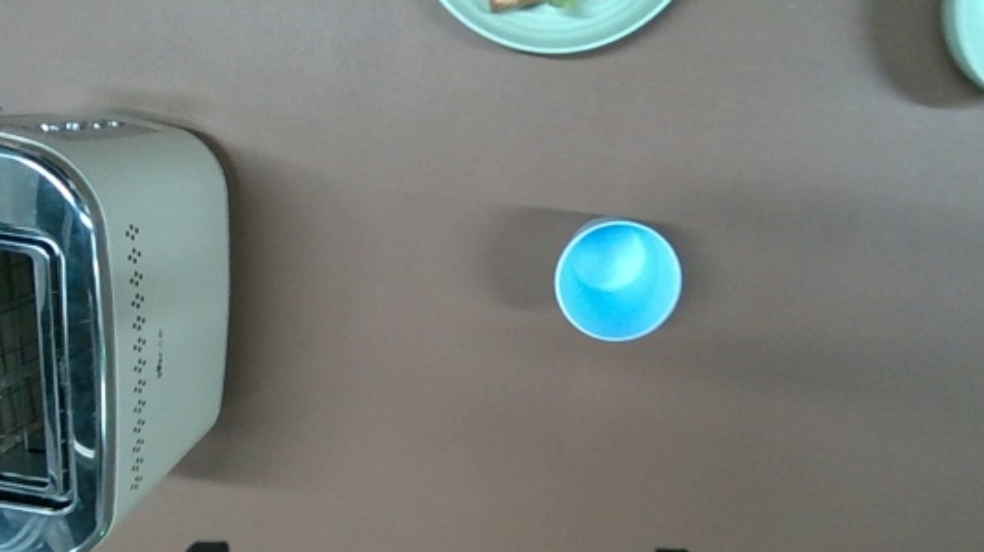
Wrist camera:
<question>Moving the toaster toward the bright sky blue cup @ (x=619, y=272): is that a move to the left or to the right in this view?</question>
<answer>Right.</answer>
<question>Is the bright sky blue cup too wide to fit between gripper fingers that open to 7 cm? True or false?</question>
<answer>True.</answer>
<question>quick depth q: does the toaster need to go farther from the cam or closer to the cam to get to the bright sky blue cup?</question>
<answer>Farther.</answer>
